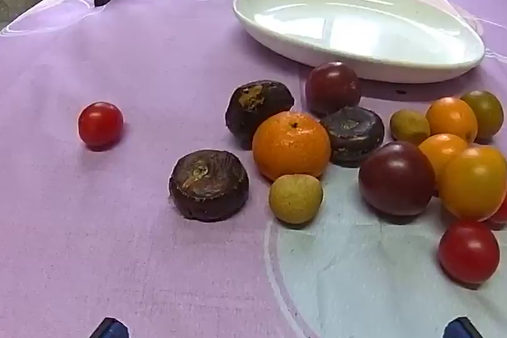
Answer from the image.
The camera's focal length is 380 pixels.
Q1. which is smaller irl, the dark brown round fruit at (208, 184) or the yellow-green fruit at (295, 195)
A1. the yellow-green fruit

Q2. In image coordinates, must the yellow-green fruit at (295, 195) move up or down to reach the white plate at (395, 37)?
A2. up

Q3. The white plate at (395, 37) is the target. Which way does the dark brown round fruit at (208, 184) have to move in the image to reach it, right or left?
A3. right

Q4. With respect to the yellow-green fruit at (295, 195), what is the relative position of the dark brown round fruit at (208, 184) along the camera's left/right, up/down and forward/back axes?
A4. left 4.3 cm, up 0.6 cm, forward 0.3 cm

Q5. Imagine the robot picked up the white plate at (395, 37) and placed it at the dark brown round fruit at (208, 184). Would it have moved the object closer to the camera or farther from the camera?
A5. closer

